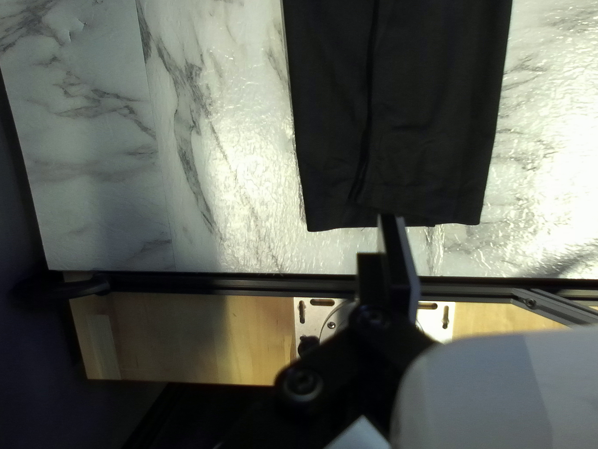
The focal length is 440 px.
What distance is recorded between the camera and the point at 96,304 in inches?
23.23

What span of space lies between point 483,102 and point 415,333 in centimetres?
39.0

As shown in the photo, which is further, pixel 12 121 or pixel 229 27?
pixel 12 121

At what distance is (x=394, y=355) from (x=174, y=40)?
0.450 m

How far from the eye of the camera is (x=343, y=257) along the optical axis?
50.9 centimetres

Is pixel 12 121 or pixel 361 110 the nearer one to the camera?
pixel 361 110

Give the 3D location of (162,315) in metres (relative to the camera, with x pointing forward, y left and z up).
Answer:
(0.580, 0.168, -0.113)

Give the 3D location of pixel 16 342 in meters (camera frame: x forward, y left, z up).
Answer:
(0.565, 0.330, -0.139)

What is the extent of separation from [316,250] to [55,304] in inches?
13.91

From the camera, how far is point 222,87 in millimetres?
474

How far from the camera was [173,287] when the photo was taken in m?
0.543

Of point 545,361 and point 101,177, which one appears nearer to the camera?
point 545,361

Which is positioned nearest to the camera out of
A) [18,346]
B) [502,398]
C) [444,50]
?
[502,398]

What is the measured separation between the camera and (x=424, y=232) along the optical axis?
0.484m

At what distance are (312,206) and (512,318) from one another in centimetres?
26.1

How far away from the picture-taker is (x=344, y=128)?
45.9 cm

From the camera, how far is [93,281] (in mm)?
542

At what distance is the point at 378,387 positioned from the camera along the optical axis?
0.105 m

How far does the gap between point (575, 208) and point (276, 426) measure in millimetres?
463

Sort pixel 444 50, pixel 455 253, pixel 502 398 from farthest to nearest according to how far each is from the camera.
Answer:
1. pixel 455 253
2. pixel 444 50
3. pixel 502 398

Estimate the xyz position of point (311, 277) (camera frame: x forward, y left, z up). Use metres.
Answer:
(0.523, -0.015, -0.060)

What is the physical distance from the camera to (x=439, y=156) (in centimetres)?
45.0

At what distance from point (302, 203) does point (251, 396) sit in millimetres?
569
